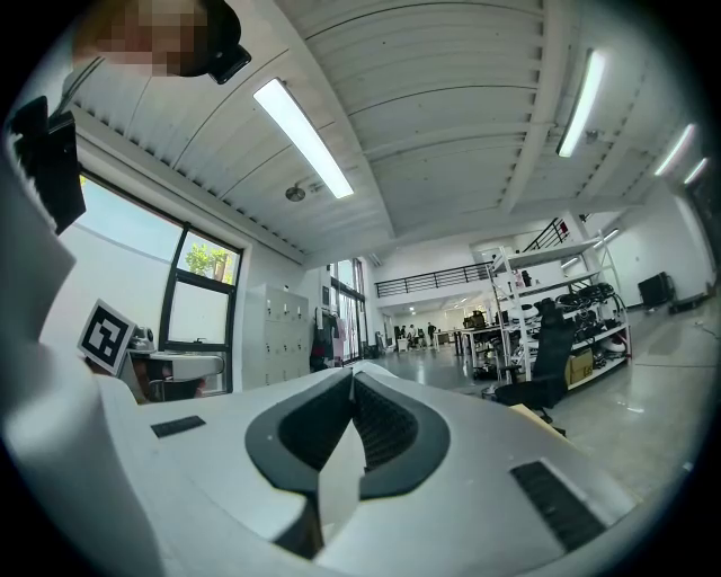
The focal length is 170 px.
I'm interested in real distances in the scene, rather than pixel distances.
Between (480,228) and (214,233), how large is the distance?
3810 mm

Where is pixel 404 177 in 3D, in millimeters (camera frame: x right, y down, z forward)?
(525, -1263, 1707)

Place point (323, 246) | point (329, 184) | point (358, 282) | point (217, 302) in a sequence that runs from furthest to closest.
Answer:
point (358, 282)
point (323, 246)
point (217, 302)
point (329, 184)

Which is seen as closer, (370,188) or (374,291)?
(370,188)

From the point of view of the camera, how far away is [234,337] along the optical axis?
1900 mm

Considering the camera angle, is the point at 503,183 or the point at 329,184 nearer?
the point at 329,184

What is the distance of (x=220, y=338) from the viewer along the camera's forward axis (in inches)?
70.69

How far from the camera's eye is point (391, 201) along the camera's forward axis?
6.793 feet

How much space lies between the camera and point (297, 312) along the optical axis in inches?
90.61

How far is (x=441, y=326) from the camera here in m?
4.129

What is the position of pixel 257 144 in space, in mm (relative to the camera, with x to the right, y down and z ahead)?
(-918, -1302, 1135)

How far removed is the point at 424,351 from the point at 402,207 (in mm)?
3838

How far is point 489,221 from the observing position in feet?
7.111

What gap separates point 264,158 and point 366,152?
0.986 meters

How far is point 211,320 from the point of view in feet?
5.683

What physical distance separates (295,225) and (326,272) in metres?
1.697

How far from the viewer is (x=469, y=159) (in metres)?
1.406
